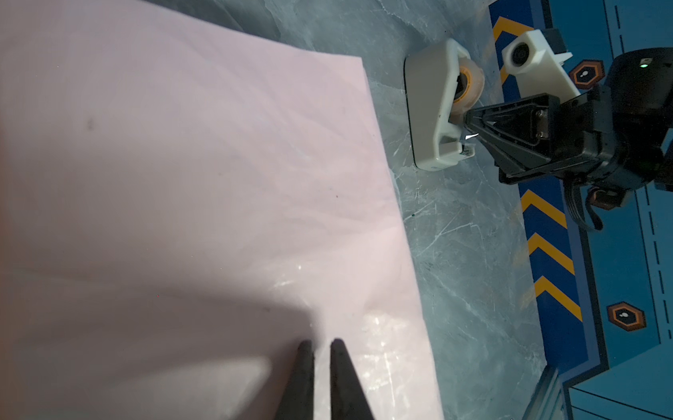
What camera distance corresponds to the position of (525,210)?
0.569 metres

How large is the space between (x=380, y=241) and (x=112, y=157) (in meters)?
0.099

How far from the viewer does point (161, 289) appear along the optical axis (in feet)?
0.226

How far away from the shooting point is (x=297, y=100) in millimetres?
103

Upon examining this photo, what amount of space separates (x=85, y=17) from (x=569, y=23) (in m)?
0.680

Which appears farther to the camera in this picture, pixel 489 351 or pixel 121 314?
pixel 489 351

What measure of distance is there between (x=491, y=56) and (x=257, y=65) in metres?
0.539

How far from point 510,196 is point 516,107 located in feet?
0.874

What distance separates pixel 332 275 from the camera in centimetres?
10.4

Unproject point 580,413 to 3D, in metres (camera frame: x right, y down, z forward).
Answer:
(0.473, 0.368, 0.558)

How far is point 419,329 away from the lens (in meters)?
0.130

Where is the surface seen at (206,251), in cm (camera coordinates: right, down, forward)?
(-3.8, 1.1, 7.6)

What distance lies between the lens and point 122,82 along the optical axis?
0.066 metres

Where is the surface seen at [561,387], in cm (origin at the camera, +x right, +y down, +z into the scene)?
(44.8, 33.1, 57.1)

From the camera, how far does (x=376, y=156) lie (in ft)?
0.423

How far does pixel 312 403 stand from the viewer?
74 mm

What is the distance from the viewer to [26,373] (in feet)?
0.175

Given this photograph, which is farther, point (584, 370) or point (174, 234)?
point (584, 370)

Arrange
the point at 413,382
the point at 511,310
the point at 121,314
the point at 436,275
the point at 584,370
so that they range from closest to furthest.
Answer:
the point at 121,314, the point at 413,382, the point at 436,275, the point at 511,310, the point at 584,370

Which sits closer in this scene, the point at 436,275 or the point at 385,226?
the point at 385,226

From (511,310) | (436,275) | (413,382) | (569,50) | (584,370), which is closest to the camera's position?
(413,382)

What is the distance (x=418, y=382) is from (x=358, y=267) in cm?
5.9
